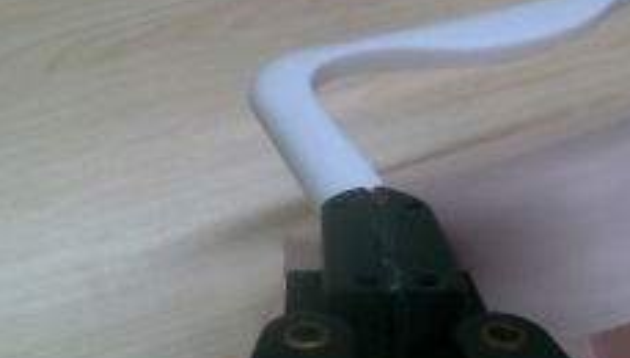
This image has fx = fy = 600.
Of the spot at pixel x=460, y=114 and the spot at pixel x=86, y=301, which one is farther from the camera? Format: JSON
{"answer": "spot at pixel x=460, y=114"}
Q: distance between the spot at pixel x=59, y=312 and the spot at pixel x=61, y=23, in cm? Format: JSON
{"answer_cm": 17.1}
Find the distance between the spot at pixel x=312, y=348 and the spot at pixel x=86, y=301. (in cm) Format: JSON
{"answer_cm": 29.5}
Tell me how far into the scene the spot at pixel x=427, y=268 sits, measured from the camera. (in cm) Format: JSON
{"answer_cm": 8.7}
Work out which of the spot at pixel x=427, y=155 and the spot at pixel x=59, y=312 is closer to the camera. Format: JSON
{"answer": "spot at pixel x=59, y=312"}
Okay, the spot at pixel x=61, y=23 versus the spot at pixel x=312, y=348: which one's closer to the camera? Format: JSON
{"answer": "spot at pixel x=312, y=348"}
